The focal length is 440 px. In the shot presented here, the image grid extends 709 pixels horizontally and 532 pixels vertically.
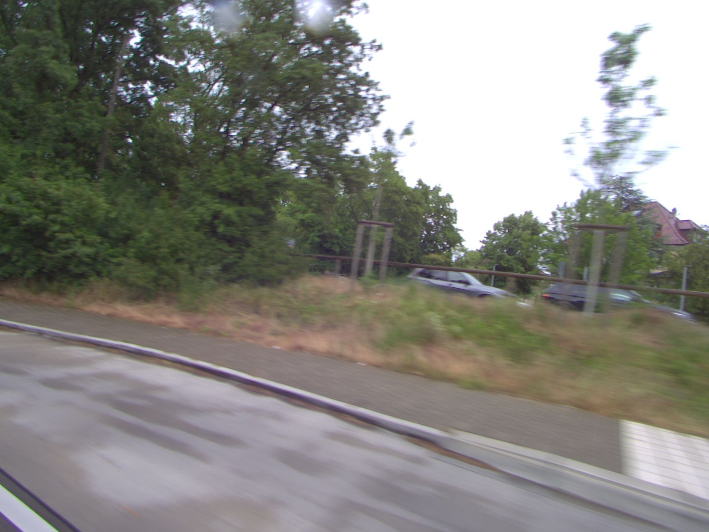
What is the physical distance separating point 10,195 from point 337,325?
8.24 metres

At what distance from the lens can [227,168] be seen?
12.7m

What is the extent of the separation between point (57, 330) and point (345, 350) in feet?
16.4

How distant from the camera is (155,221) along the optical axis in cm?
1175

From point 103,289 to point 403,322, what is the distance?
7.05m

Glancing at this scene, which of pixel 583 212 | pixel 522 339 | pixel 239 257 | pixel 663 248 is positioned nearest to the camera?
pixel 522 339

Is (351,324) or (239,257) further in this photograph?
(239,257)

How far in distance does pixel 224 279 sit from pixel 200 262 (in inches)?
31.0

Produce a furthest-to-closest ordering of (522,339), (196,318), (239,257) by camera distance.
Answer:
(239,257), (196,318), (522,339)

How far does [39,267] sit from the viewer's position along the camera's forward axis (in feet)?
34.0

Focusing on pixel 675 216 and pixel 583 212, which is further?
pixel 675 216

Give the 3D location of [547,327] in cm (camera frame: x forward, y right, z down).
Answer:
(879, 382, 118)

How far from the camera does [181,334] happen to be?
324 inches

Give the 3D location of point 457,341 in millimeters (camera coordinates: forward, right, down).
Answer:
(8818, 2071, 1456)

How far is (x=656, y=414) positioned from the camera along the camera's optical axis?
20.5ft

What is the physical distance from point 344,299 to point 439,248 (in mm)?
37134

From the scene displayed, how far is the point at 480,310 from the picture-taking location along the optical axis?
991 cm

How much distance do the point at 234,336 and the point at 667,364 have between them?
7769 mm

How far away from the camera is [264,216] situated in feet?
40.2

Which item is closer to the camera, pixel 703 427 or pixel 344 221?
pixel 703 427

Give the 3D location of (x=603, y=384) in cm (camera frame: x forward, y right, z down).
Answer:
(670, 376, 172)

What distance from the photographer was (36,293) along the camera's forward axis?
10125mm

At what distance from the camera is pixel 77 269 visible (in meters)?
10.4
